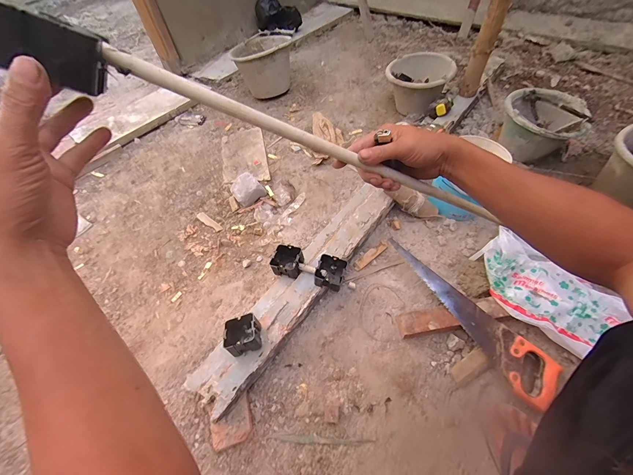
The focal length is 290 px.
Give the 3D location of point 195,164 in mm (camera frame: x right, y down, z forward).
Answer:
(-503, -305, 1213)

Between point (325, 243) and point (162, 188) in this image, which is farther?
point (162, 188)

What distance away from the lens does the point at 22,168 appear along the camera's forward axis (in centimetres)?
20.0

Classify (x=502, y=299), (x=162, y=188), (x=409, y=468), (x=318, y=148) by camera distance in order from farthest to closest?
(x=162, y=188) > (x=502, y=299) > (x=409, y=468) > (x=318, y=148)

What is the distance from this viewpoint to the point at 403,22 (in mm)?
2006

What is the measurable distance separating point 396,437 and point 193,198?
3.204 feet

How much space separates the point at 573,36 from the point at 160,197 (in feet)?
7.733

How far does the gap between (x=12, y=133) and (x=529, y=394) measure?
84.5 centimetres

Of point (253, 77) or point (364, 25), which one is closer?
point (253, 77)

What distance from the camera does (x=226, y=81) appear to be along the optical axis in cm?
157.9

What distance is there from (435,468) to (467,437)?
0.294 feet

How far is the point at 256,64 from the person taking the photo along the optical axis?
1299 mm

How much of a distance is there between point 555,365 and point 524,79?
136.1cm

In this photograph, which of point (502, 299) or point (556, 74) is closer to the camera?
point (502, 299)

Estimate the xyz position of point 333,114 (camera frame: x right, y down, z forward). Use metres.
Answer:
(0.077, -0.557, 1.320)

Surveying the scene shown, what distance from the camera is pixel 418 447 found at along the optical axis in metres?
0.578

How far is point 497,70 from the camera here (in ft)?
4.541

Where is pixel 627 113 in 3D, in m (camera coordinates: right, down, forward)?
(1.233, -0.492, 1.160)

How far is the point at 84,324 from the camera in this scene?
22.5 centimetres

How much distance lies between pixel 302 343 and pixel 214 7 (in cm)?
187.2

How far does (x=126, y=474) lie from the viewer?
0.633 feet

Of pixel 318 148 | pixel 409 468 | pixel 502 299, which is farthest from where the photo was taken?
pixel 502 299

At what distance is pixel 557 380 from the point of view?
588 mm
